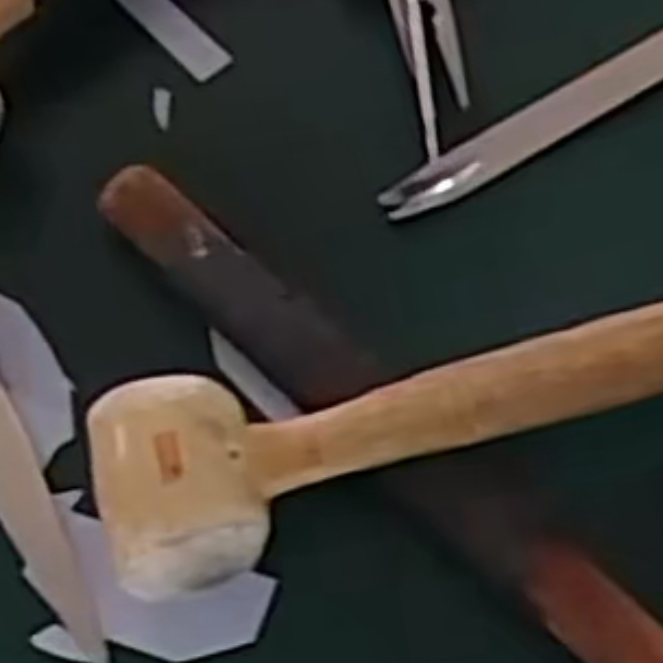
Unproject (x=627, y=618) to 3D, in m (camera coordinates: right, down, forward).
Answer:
(0.081, 0.078, 0.388)

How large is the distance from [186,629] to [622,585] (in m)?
0.123

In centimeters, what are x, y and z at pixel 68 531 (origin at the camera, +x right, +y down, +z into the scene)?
(-7.6, 5.8, 42.1)

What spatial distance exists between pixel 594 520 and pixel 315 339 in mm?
98

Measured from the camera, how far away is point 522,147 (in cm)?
45.9

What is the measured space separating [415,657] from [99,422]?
0.110m

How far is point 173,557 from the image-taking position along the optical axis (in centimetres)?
37.4

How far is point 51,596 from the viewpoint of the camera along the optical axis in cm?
41.2

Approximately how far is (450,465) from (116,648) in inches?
4.19

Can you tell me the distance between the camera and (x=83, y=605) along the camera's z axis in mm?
411

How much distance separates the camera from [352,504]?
0.404m

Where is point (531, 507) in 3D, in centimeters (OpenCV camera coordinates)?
(5.6, 4.9, 39.7)

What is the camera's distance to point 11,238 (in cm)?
47.1

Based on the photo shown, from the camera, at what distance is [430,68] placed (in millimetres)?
457

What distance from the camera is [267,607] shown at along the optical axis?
1.337 ft

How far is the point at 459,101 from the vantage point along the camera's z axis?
0.455 metres

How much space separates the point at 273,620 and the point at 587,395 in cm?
10.9
